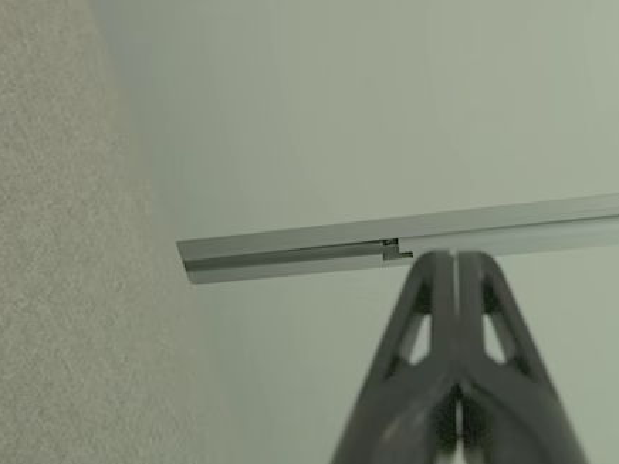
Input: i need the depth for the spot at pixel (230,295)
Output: 84.4 cm
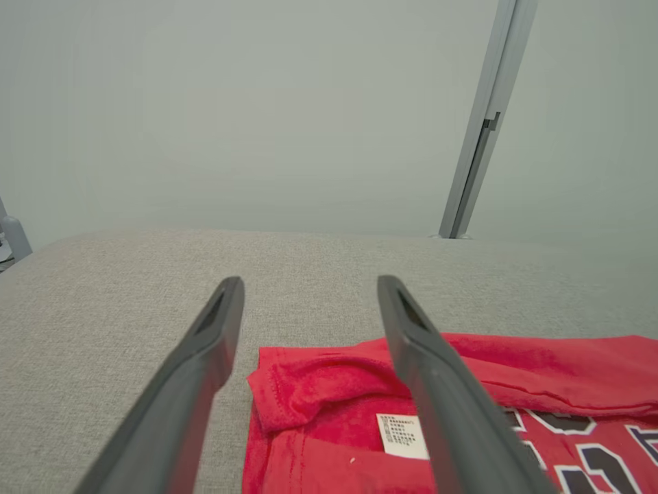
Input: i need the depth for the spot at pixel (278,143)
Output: 66.2 cm
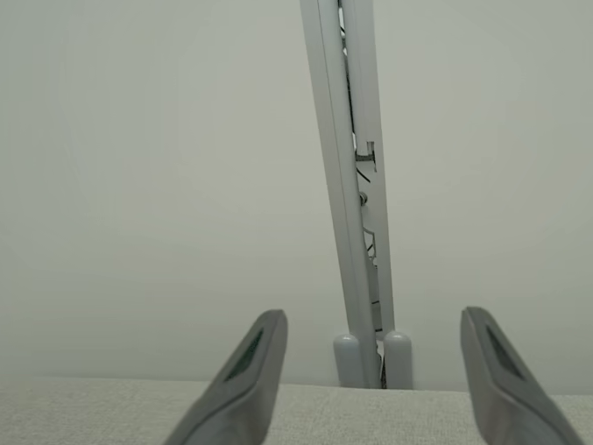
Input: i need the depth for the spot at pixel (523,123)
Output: 44.4 cm
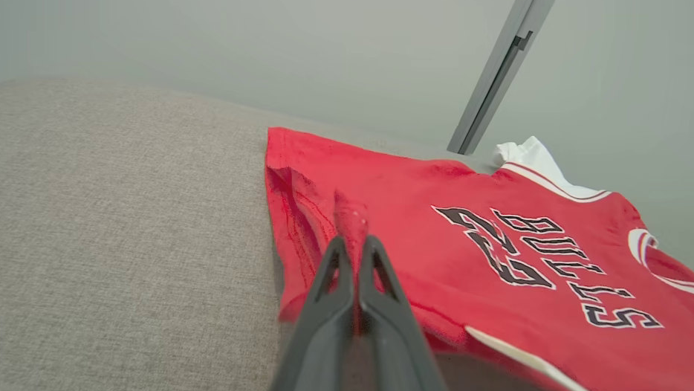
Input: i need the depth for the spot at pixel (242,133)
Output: 37.9 cm
